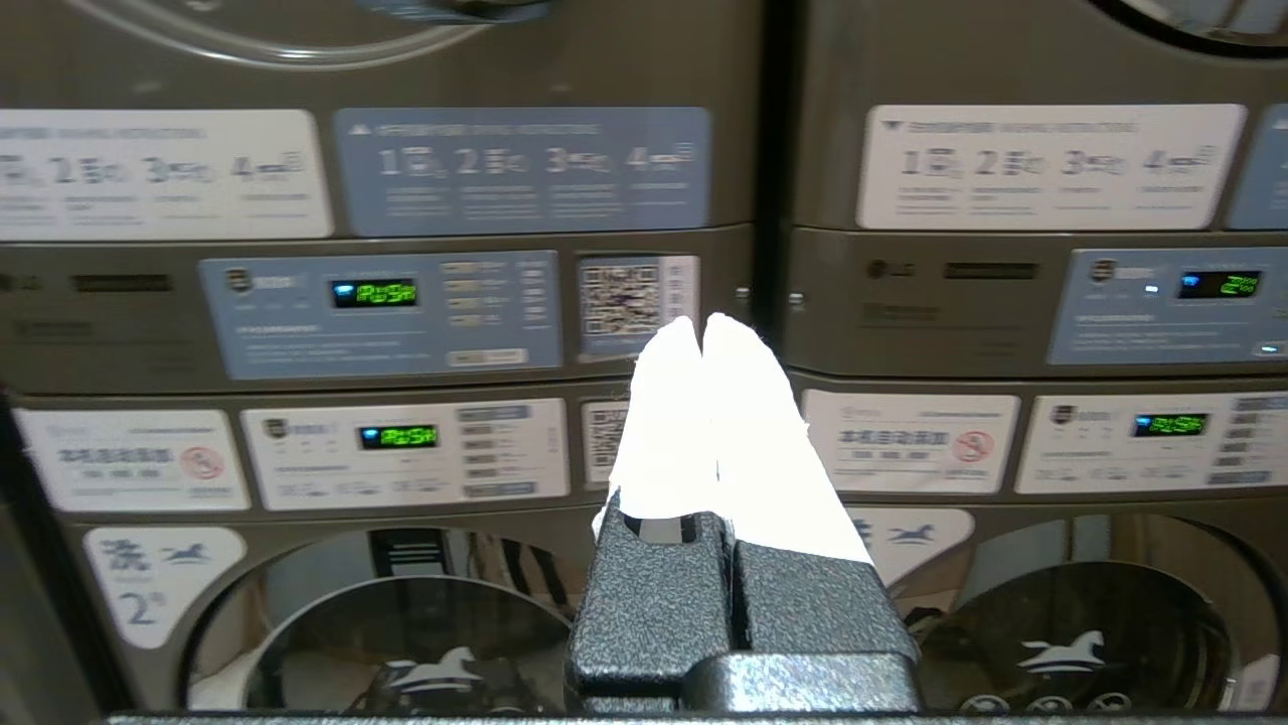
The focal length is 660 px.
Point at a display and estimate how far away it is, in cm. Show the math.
Position in the image: (355, 293)
Edges: (332, 294), (417, 292)
Span in the image = sqrt((417 - 332)^2 + (294 - 292)^2) = 85 px
Actual span: about 6.7 cm
Depth = focal length * actual span / span in the image = 660 * 6.7 / 85 = 52.0 cm
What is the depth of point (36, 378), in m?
0.54
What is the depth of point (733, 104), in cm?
51.3
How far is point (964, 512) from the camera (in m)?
0.63
